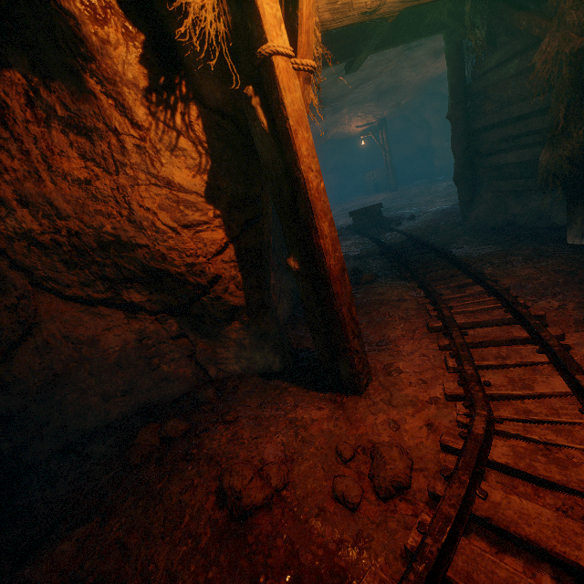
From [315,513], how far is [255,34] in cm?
335

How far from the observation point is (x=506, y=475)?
1907mm

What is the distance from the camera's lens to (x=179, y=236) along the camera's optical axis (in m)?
2.92

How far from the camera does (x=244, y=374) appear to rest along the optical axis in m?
4.03

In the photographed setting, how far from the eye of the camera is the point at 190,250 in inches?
118

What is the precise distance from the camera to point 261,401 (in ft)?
11.1

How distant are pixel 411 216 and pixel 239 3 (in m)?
9.03

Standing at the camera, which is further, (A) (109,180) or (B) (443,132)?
(B) (443,132)

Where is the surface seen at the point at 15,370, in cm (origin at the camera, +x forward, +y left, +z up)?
(319, 302, -85)

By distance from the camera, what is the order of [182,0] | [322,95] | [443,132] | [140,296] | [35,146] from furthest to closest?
[443,132] > [322,95] > [140,296] > [35,146] > [182,0]

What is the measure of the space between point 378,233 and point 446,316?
20.6ft

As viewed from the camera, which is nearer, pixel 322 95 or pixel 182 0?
pixel 182 0

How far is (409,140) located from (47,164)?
27126mm

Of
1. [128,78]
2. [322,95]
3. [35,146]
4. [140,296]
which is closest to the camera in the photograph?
[128,78]

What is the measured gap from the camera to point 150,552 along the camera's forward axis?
2.03 metres

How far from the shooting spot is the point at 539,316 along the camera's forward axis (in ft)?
10.6

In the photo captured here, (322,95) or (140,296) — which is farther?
(322,95)

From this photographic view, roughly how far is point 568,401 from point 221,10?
3.83 metres

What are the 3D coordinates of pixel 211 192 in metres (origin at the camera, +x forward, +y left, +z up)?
(2.93, 0.81, 1.00)

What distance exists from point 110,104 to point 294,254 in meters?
1.99

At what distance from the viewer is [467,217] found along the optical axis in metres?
7.09

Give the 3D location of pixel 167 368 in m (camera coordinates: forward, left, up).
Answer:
(3.72, 1.59, -0.97)

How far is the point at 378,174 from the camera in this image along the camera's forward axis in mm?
23375
